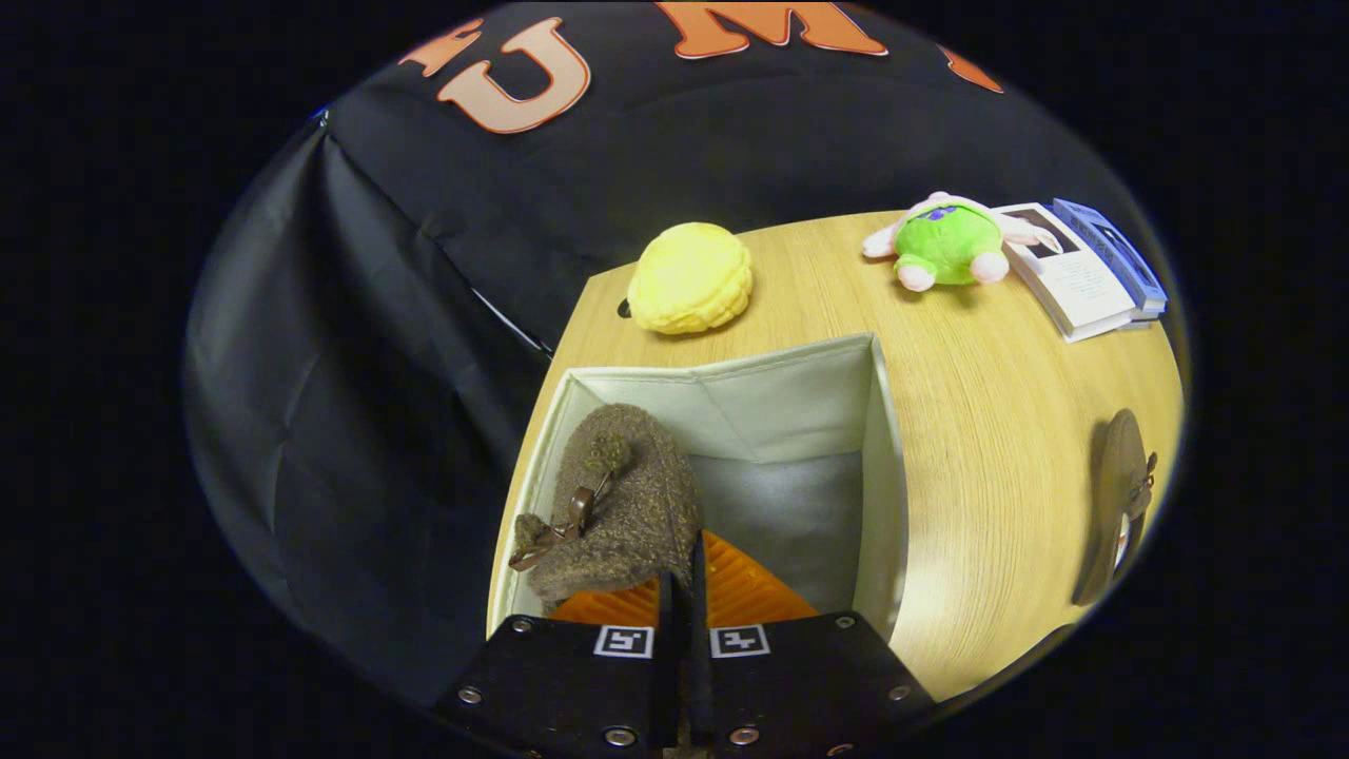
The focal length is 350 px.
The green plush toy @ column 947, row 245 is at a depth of 9 in.
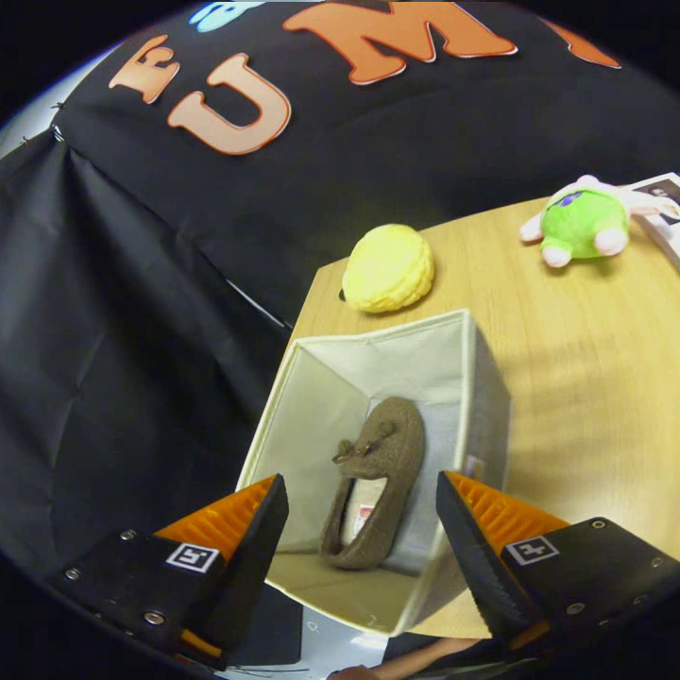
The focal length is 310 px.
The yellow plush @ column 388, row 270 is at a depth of 17 in.
